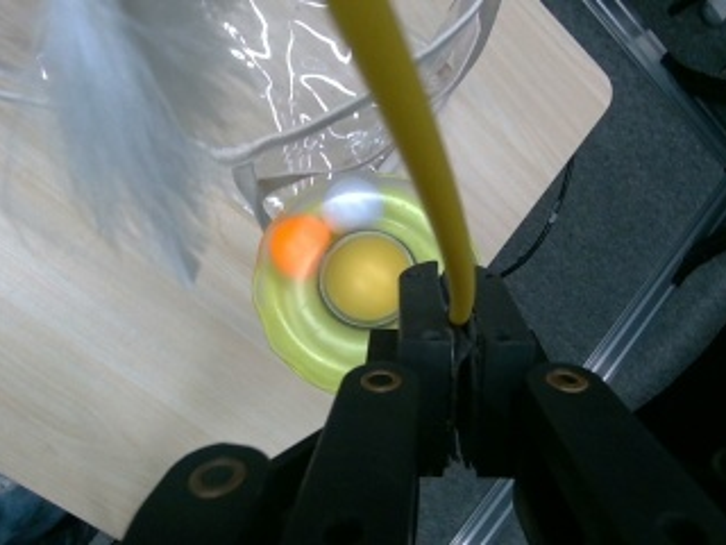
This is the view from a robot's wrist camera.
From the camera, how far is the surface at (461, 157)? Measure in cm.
44.9 centimeters
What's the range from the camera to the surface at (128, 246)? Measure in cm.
40.2 centimeters
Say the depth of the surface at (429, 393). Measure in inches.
3.3 inches
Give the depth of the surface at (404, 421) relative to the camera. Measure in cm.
6.5 centimeters
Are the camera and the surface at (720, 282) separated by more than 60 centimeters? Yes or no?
yes
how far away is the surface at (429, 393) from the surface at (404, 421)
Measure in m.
0.019 meters
